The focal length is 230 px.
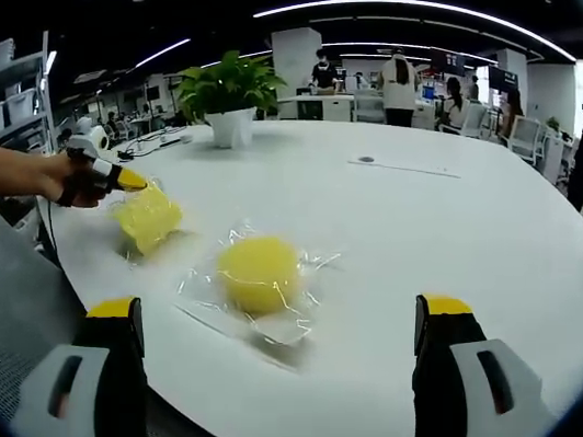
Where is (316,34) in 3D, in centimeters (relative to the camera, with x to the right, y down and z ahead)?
(70.8, -465.2, 448.8)

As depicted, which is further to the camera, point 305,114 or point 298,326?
point 305,114

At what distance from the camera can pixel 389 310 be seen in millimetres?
201

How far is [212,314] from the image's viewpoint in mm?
211

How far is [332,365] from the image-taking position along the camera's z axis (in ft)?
0.53

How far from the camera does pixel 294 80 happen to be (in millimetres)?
4956

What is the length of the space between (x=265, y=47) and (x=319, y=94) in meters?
2.85

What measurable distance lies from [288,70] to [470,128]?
14.939 ft

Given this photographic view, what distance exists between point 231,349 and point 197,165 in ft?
1.82

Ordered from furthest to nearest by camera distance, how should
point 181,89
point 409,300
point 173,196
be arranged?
point 181,89, point 173,196, point 409,300

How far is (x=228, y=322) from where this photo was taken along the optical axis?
203 millimetres

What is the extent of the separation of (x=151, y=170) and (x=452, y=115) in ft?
9.32

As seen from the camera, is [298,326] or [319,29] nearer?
[298,326]

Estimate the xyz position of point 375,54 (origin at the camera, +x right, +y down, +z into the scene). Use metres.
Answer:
(2.394, -4.424, 4.847)

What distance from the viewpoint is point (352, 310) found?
0.21m

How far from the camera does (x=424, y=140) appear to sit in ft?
2.38

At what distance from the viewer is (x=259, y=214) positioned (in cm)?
37.0

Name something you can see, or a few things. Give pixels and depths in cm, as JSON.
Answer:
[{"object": "square yellow block", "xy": [149, 218], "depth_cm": 29.1}, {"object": "desk", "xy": [453, 236], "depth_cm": 27.9}]
